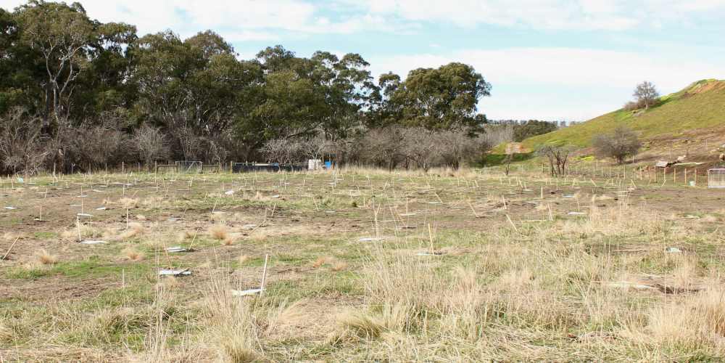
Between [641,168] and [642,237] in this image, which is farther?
[641,168]

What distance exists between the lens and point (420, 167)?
40906mm

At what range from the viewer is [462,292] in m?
4.68

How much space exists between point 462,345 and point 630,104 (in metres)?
82.2

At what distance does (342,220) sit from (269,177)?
1302cm

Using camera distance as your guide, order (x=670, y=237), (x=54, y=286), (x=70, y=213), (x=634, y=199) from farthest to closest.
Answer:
1. (x=634, y=199)
2. (x=70, y=213)
3. (x=670, y=237)
4. (x=54, y=286)

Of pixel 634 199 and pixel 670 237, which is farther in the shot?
pixel 634 199

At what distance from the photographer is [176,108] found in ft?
120

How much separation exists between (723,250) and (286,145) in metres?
31.0

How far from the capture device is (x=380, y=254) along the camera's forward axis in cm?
539

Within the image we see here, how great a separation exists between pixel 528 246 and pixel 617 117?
7524 cm

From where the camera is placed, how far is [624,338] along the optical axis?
4047 millimetres

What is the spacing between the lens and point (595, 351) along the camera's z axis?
12.8 ft

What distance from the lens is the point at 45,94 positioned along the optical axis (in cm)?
3219

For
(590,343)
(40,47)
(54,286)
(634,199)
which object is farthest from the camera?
(40,47)

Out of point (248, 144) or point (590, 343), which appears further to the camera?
point (248, 144)

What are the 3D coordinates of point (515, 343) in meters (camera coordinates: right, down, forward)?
(1.07, 1.13, 4.06)

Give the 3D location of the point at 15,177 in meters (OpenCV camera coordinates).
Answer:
(-14.42, -0.17, 24.12)

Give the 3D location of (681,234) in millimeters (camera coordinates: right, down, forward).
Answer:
(5128, 856, 9320)

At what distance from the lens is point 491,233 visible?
9391 millimetres

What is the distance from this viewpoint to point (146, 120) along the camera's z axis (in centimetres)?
3509

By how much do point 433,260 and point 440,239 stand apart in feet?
7.61

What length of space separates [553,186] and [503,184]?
2027 mm
